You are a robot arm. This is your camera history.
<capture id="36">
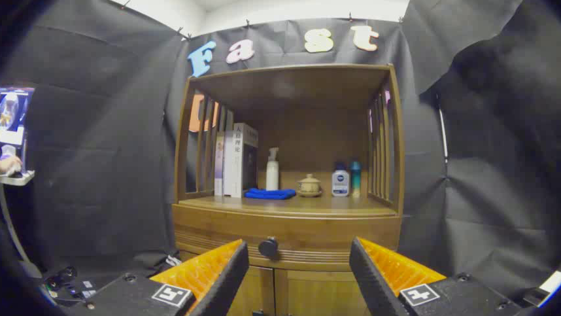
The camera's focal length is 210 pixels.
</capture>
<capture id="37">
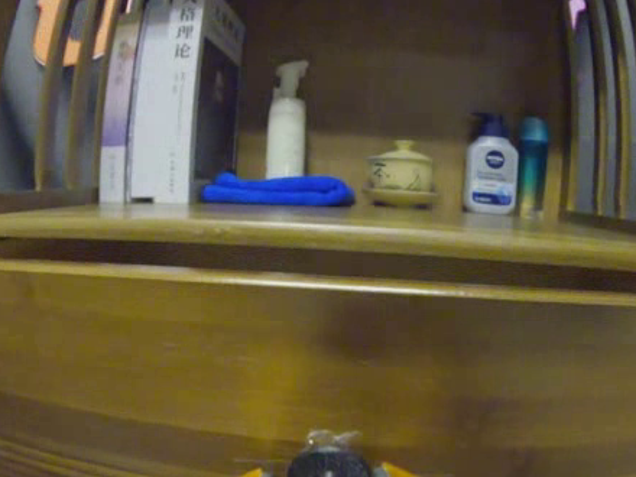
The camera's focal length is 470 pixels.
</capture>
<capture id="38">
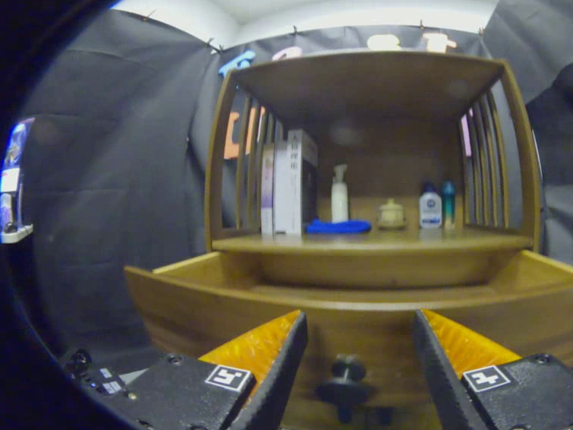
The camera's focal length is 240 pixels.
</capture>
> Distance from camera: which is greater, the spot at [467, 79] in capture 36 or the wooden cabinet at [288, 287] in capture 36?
Looks like the spot at [467, 79] in capture 36.
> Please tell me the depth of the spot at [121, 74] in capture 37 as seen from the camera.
The spot at [121, 74] in capture 37 sits about 17in away.
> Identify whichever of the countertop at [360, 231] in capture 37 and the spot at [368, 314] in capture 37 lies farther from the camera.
The countertop at [360, 231] in capture 37.
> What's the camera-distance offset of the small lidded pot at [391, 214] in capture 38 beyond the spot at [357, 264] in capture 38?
It's 6in deeper.
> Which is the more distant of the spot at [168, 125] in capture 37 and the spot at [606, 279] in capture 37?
Probably the spot at [168, 125] in capture 37.
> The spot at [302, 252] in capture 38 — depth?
Approximately 14in.
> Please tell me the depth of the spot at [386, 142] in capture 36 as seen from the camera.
Around 20in.
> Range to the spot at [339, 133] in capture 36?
I'd estimate 31in.
